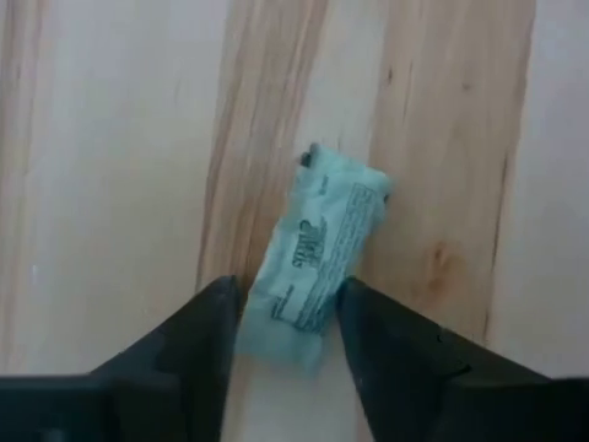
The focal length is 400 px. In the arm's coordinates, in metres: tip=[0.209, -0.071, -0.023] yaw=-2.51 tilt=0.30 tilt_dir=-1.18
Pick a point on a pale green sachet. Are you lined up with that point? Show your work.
Pale green sachet: at (339, 194)
Spot straight below the gripper: (288, 294)
Error right in the image ≈ 0.006 m
Error up in the image ≈ 0.027 m
Image right, in the arm's axes = (cos(yaw), sin(yaw)) = (cos(-2.51), sin(-2.51)) = (-0.807, -0.590)
Image up, in the arm's axes = (-sin(yaw), cos(yaw)) = (0.590, -0.807)
Move = error right × image right + error up × image up = 0.006 × (-0.807, -0.590) + 0.027 × (0.590, -0.807) = (0.011, -0.025) m
New position = tip + move = (0.209, -0.071) + (0.011, -0.025) = (0.220, -0.096) m
Length of the move = √(0.011² + (-0.025)²) = 0.027 m
Lined up (within 0.02 m)? 0.027 ≥ 0.02, so no
